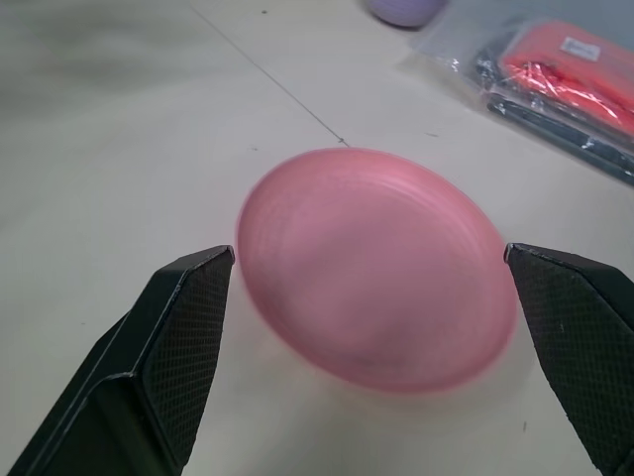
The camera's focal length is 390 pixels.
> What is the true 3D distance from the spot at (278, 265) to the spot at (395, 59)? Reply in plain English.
I get 35.7 centimeters.
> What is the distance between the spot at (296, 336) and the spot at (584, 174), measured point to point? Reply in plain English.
My estimate is 39.5 centimeters.
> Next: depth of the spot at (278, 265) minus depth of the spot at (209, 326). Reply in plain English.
About 18.1 centimeters further away.
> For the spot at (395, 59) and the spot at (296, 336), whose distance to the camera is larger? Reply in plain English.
The spot at (395, 59), it's more distant.
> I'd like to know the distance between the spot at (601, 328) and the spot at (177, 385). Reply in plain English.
About 7.5 centimeters apart.
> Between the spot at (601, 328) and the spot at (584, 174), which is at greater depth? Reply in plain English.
The spot at (584, 174) is farther.
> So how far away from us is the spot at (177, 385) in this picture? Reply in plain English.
Its depth is about 6.8 centimeters.
